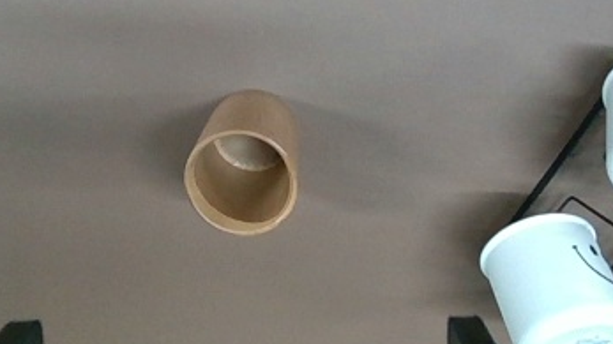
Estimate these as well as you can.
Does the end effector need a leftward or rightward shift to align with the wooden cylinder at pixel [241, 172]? In this image, the wooden cylinder at pixel [241, 172] sits on the gripper's left.
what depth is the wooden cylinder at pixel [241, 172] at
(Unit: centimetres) The distance between the lens and the wooden cylinder at pixel [241, 172] is 58.6 centimetres.
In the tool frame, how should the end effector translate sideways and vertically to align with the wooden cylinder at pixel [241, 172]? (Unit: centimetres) Aligning the claw with the wooden cylinder at pixel [241, 172] in the tool frame takes 3.0 centimetres to the left and 7.0 centimetres down.
